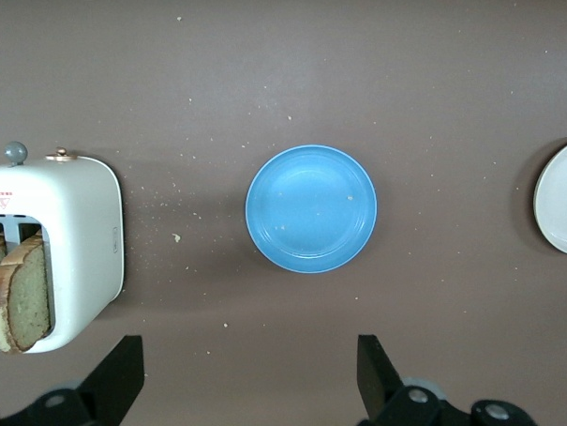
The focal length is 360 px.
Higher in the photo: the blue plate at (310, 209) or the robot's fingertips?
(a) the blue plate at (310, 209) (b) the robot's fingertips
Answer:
(a)
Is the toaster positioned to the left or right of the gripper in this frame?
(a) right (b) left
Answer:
(b)
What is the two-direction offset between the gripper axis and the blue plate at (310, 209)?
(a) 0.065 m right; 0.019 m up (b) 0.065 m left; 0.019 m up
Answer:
(a)
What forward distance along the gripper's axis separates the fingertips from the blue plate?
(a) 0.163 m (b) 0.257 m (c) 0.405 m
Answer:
(c)
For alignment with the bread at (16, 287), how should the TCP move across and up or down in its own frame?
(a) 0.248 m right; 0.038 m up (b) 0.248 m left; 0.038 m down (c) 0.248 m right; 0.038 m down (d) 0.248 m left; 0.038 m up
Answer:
(b)
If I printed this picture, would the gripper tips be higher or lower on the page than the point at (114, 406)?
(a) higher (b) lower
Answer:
(a)
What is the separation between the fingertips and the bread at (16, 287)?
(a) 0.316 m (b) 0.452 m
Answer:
(a)
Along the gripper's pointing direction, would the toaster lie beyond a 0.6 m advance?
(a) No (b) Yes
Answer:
(a)
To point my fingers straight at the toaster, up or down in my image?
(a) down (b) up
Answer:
(b)
